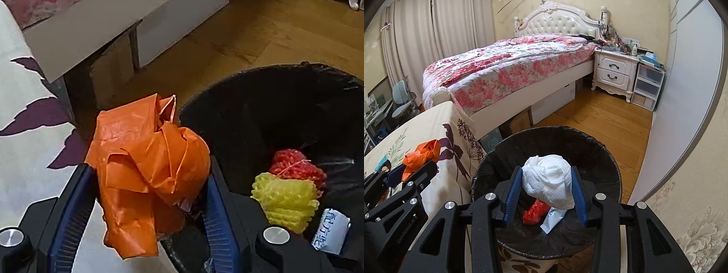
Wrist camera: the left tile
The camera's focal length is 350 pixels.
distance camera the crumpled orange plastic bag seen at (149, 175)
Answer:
9.6 centimeters.
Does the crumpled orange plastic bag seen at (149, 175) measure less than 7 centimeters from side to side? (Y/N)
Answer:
Y.
